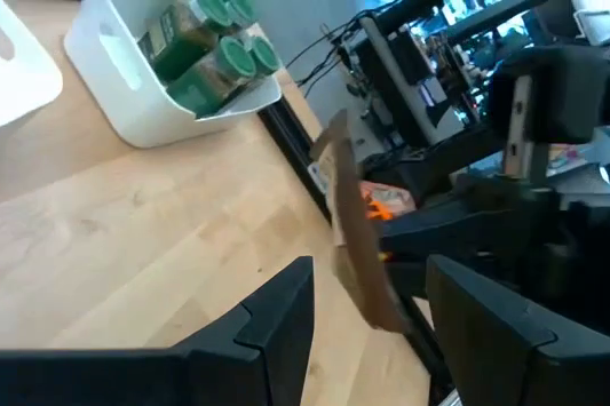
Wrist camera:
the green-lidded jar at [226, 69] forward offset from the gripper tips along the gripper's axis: 27.9 cm
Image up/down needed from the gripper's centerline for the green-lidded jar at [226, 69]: Up
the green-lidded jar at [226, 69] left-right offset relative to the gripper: Left by 11.1 cm
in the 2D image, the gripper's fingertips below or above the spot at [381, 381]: Above
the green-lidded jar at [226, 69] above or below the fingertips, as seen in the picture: Above
